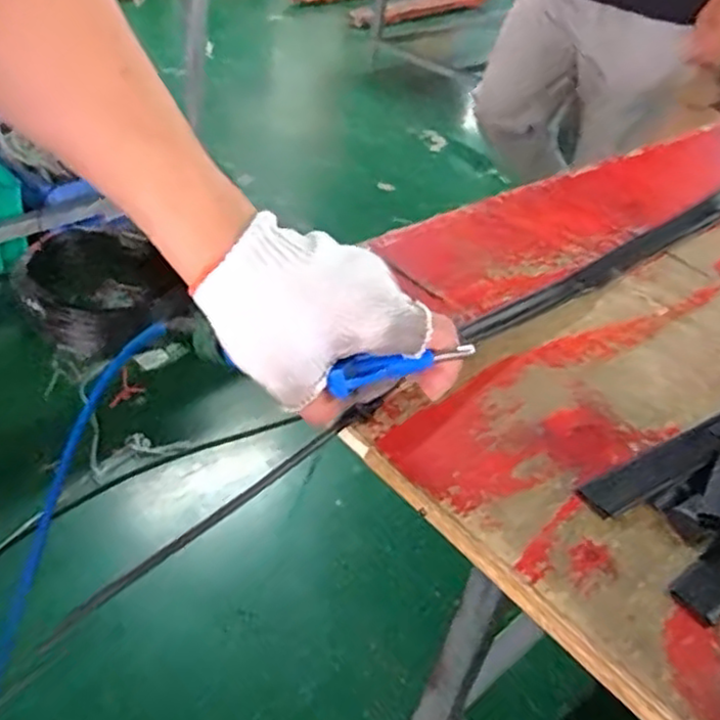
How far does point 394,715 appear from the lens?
1128mm

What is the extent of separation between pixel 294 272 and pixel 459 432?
5.99 inches

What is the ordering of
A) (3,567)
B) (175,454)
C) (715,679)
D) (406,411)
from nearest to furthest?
(715,679), (406,411), (3,567), (175,454)

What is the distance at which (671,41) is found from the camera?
4.371 ft

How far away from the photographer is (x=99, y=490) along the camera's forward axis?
127.2 cm

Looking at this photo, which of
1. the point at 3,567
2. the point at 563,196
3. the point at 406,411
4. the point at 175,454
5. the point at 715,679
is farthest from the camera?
the point at 175,454

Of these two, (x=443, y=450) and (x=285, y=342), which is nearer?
(x=285, y=342)

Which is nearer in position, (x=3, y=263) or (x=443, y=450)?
(x=443, y=450)

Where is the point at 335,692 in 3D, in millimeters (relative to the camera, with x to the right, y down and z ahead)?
(-40, 529, 1154)

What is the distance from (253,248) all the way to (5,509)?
3.933ft

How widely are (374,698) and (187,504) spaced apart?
0.462 metres

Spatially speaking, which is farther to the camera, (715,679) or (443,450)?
(443,450)

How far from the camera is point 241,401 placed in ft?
5.187

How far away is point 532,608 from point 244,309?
20.6 centimetres

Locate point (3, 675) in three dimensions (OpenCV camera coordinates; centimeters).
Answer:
(-51.9, 45.9, 102.8)

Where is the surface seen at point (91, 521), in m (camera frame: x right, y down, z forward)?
(-0.471, 0.282, 1.239)

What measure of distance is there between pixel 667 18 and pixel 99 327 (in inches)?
50.87

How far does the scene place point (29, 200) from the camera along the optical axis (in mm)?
1727

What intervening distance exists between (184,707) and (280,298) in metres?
0.966

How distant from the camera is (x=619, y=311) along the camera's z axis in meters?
0.560

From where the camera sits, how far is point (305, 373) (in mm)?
371

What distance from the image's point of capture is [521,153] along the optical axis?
5.488 ft

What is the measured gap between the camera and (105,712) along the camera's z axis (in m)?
1.063
